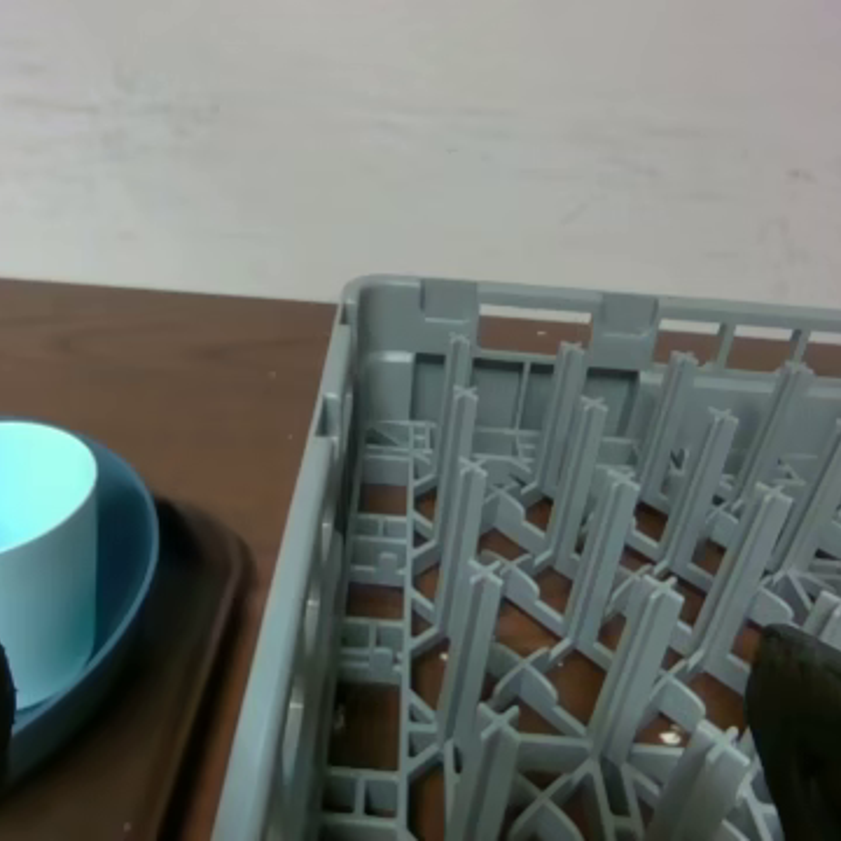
Suppose a half-photo thumbnail must exclude the part of the brown tray at 96,795. Which half, left or right, should it show?
1. left
2. right
2.

Suppose the arm on whichever side of the frame is closer handles the brown tray at 96,795. Is that the right-side arm?
1. no
2. yes
1.

